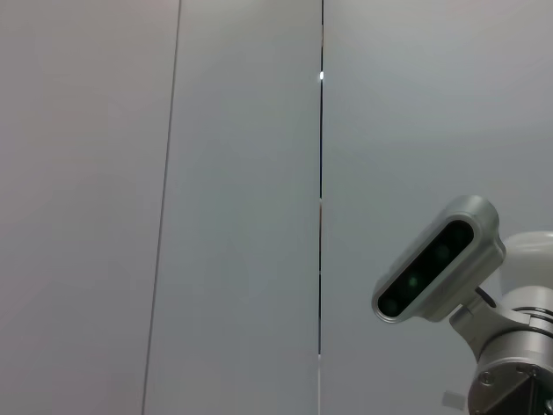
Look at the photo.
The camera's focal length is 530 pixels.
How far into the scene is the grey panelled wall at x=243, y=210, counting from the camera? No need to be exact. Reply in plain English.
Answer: Relative to the camera, the grey panelled wall at x=243, y=210 sits at a depth of 0.69 meters.
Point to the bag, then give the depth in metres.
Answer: I don't see the bag anywhere in the frame.
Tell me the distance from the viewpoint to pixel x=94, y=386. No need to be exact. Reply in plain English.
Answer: The camera's distance to pixel x=94, y=386 comes out to 0.44 meters.
